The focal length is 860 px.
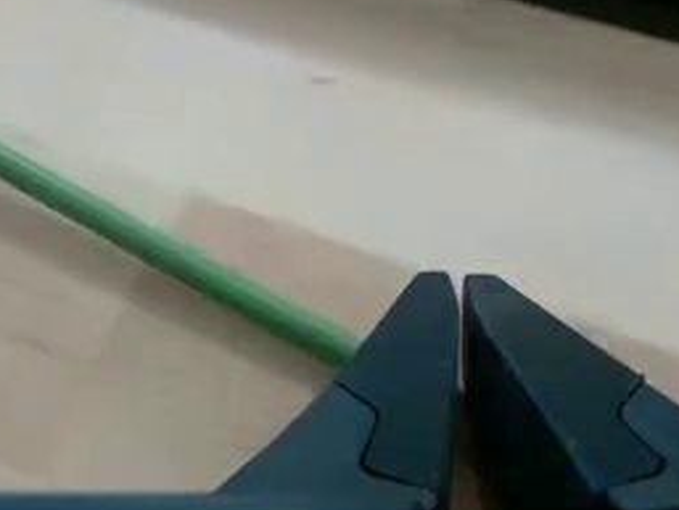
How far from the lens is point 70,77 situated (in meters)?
0.14

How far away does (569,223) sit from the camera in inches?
4.67

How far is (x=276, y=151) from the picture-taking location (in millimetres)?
128

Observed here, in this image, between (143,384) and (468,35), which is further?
(468,35)

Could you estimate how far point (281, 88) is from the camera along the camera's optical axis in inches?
5.26

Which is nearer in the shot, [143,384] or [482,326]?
[482,326]

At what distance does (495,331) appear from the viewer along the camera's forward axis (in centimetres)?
8.7

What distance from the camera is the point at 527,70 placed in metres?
0.13

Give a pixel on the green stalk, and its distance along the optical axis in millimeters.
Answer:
(122, 233), 120 millimeters

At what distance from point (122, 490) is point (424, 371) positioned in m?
0.05

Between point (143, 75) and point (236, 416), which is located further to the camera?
point (143, 75)

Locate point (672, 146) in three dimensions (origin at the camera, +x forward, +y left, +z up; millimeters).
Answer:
(123, -49, 16)

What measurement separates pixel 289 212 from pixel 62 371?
3.7 cm

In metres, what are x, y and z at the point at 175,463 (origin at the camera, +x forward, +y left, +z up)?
(0.109, 0.020, -0.025)

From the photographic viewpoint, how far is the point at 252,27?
0.459ft

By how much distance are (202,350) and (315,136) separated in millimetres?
36

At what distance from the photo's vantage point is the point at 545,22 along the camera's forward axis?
0.14m
